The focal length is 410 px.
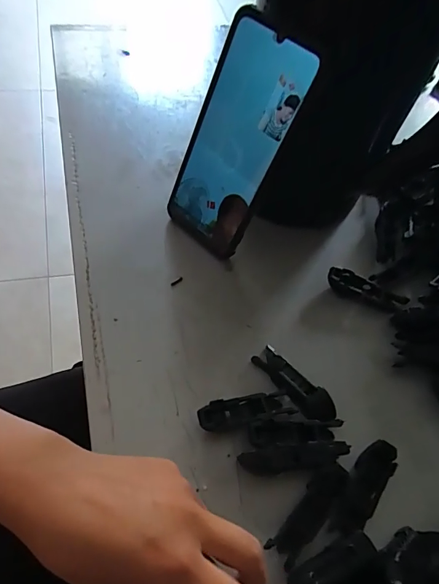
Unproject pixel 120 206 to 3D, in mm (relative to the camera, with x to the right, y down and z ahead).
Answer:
(-98, -84, 400)

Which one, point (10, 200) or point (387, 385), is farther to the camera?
point (10, 200)

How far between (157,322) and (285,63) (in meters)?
0.201

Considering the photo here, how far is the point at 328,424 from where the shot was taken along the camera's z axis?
0.956ft

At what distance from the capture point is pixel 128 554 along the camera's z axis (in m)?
0.175

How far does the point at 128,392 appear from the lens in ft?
0.945

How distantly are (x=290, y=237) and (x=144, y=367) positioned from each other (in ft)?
0.600

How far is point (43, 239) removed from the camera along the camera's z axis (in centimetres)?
107.7

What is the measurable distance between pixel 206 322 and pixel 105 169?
20.5cm

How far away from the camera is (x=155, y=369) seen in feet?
0.997

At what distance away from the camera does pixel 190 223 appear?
1.244ft

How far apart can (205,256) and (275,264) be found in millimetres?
62

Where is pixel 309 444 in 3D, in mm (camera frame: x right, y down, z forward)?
(61, 105, 276)

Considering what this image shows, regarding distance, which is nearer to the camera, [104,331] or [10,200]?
[104,331]

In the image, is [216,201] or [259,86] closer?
[259,86]

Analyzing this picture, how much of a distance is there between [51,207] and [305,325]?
3.231ft

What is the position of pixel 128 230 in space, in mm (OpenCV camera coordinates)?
(-87, -58, 386)

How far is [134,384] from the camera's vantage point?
0.962 ft

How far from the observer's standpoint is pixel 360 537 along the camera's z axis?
0.793 ft

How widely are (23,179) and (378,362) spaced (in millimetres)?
1201

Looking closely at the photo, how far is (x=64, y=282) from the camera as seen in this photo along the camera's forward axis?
38.06 inches

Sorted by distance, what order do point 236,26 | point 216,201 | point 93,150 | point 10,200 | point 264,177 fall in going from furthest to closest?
point 10,200 → point 93,150 → point 216,201 → point 264,177 → point 236,26

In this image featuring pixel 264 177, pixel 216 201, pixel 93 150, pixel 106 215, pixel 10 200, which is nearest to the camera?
pixel 264 177
